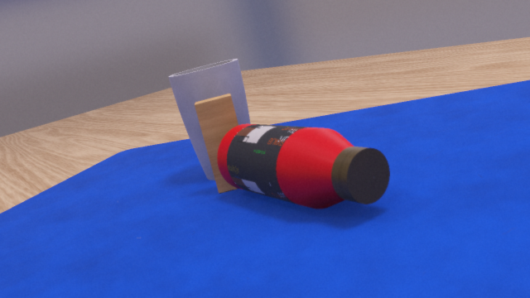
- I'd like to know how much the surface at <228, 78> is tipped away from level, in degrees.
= 89
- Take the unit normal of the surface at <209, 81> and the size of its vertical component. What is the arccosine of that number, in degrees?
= 89
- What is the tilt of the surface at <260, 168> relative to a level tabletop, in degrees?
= 77
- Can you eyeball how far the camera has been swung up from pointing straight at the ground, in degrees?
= 77
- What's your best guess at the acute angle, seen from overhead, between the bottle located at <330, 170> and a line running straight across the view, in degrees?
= 58
